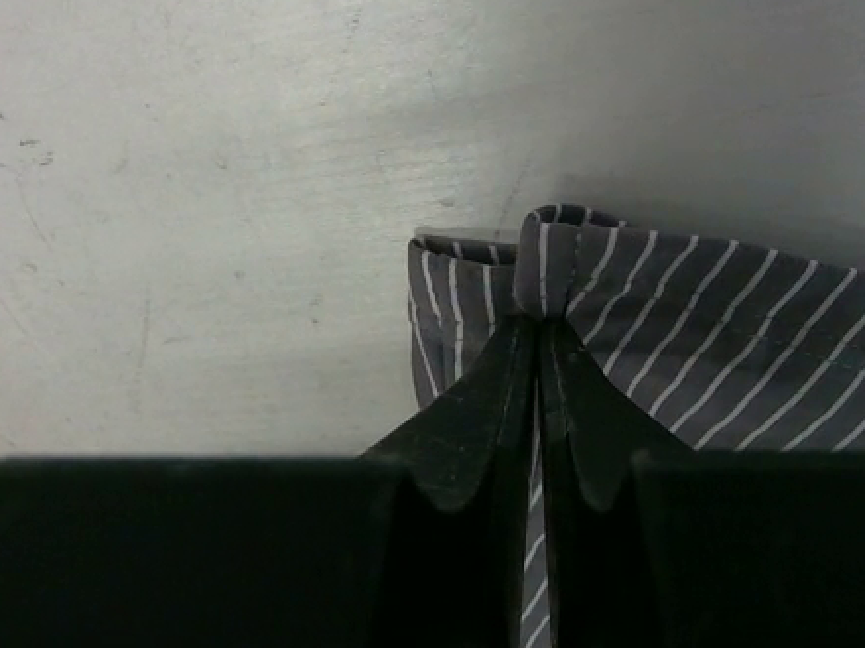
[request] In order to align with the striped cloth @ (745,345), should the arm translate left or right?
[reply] right
